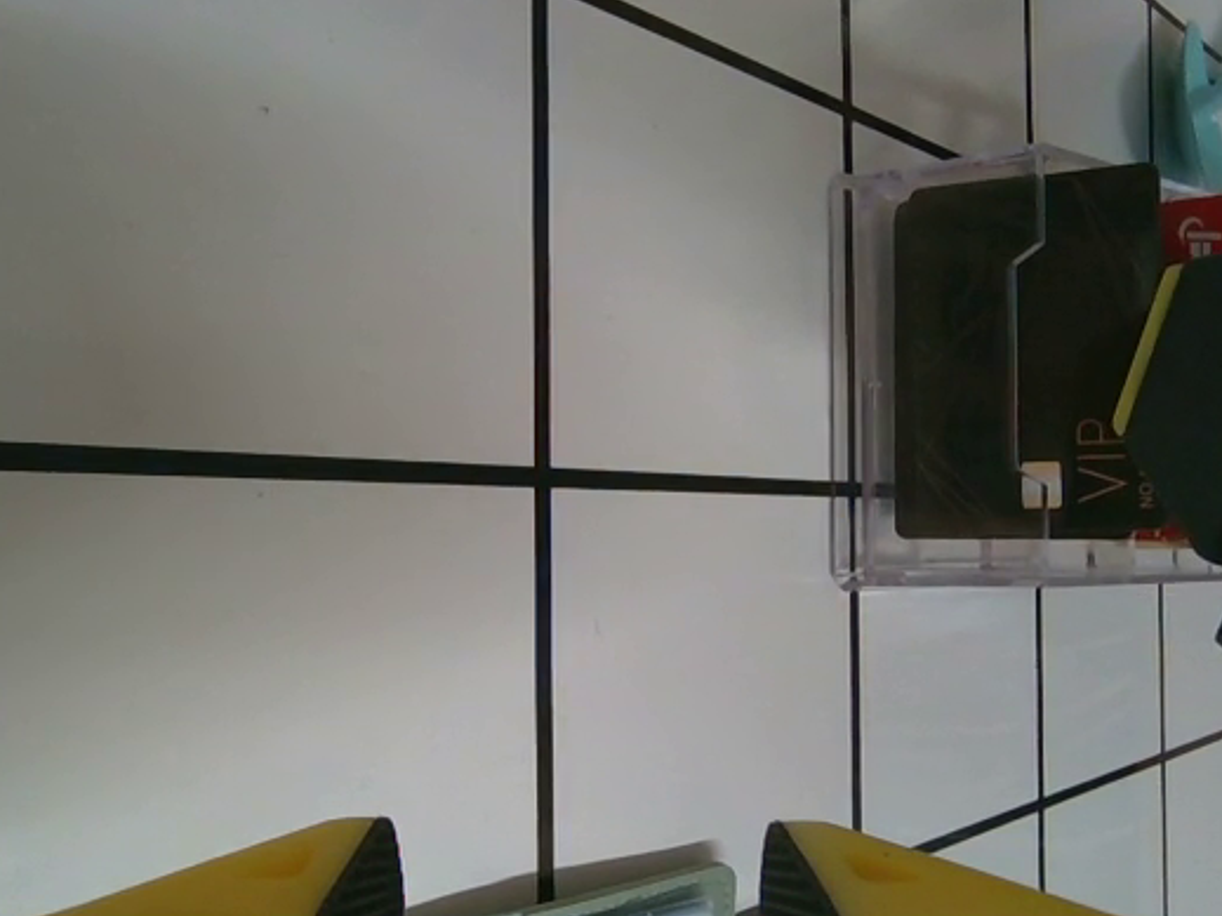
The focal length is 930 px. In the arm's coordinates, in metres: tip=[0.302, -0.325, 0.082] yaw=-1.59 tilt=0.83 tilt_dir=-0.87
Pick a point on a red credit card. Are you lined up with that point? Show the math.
Red credit card: at (1201, 224)
Going straight down, the gripper lands at: (291, 751)
Gap right in the picture: about 0.178 m
Gap up in the picture: about 0.107 m
Picture right, in the arm's axes = (cos(yaw), sin(yaw)) = (cos(-1.59), sin(-1.59)) = (-0.019, -1.000)
Picture up, in the arm's axes = (-sin(yaw), cos(yaw)) = (1.000, -0.019)
Move = gap right * picture right + gap up * picture up = 0.178 * (-0.019, -1.000) + 0.107 * (1.000, -0.019) = (0.104, -0.180) m
Target = tip + move = (0.302, -0.325) + (0.104, -0.180) = (0.406, -0.505) m
Distance to move = sqrt(0.104^2 + (-0.180)^2) = 0.208 m
Lined up (within 0.02 m)? 0.208 >= 0.02, so no
